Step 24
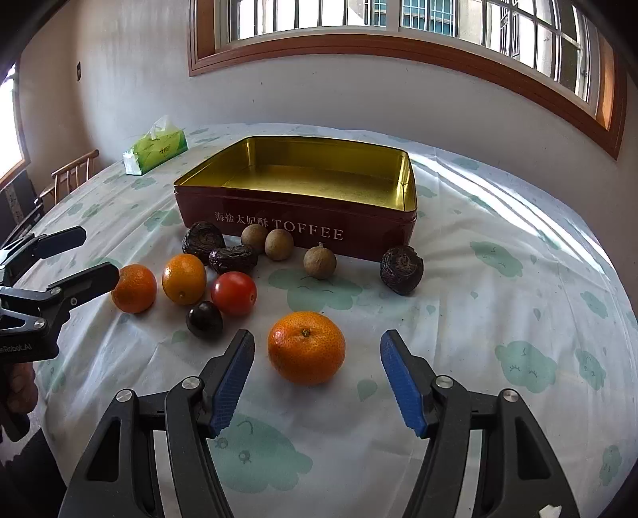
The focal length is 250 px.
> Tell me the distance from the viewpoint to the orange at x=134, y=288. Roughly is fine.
approx. 15 cm
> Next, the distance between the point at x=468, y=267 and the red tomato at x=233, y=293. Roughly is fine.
approx. 20 cm
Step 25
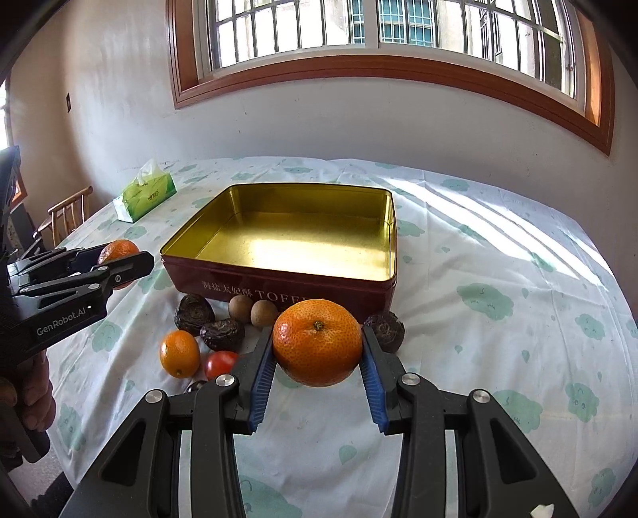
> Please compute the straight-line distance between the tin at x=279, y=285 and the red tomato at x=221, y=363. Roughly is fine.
approx. 8 cm
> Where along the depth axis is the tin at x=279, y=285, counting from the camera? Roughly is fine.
approx. 20 cm
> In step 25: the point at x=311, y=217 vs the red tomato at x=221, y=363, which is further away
the point at x=311, y=217
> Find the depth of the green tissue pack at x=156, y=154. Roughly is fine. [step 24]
approx. 38 cm
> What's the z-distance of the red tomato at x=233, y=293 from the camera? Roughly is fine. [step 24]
approx. 15 cm
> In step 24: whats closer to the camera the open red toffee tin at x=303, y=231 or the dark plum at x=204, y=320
the dark plum
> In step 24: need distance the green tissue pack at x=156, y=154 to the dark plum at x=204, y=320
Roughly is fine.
approx. 45 cm
